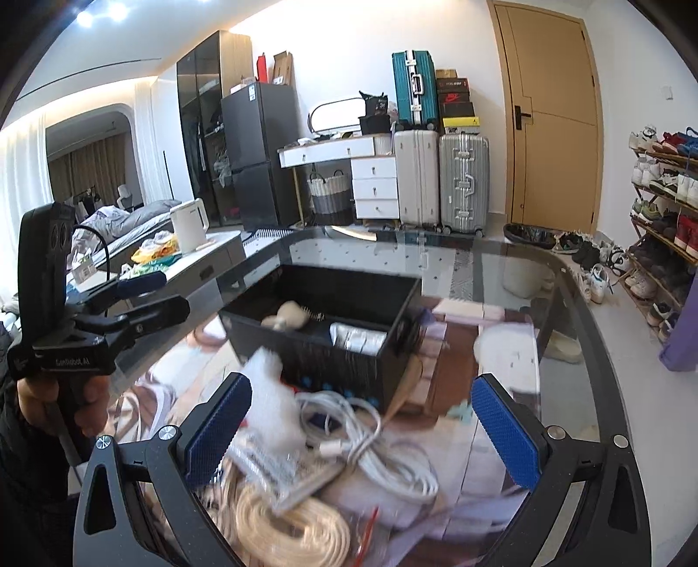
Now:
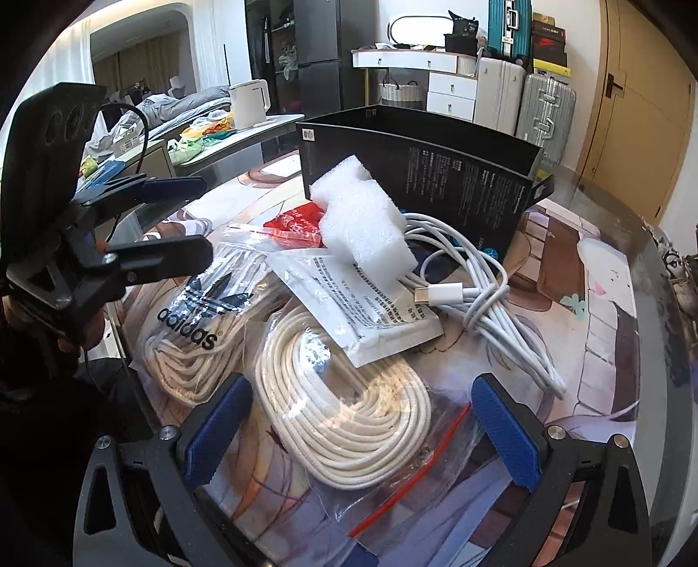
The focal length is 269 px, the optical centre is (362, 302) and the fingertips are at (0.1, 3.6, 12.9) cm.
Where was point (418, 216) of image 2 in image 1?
[308, 394]
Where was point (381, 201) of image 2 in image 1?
[277, 401]
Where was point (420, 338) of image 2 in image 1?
[325, 479]
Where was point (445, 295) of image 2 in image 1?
[330, 452]
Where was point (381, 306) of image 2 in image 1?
[296, 463]
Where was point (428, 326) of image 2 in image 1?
[329, 469]
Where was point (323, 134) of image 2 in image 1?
[238, 327]
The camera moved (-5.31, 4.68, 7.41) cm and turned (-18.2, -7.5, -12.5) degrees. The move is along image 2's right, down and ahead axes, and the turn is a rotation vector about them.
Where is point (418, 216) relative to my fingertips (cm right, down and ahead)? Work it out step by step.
In image 1: (308, 394)
Lens distortion: too large to triangulate
Depth ≈ 13.8 cm
Right of the camera ≈ 3.0 cm
Down from the camera ≈ -4.7 cm
From the fingertips = (right, down, depth) − fingertips = (3.0, -4.7, 13.8) − (0.1, 3.6, 12.9) = (2.9, -8.3, 0.9) cm
Would the fingertips close on that exact spot? no
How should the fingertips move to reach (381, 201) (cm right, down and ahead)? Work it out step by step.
In image 1: (277, 401)
Lens distortion: too large to triangulate
Depth ≈ 12.0 cm
Right of the camera ≈ 0.9 cm
Down from the camera ≈ -4.7 cm
From the fingertips = (right, down, depth) − fingertips = (0.9, -4.7, 12.0) − (0.1, 3.6, 12.9) = (0.8, -8.3, -0.9) cm
Would the fingertips close on that exact spot? no
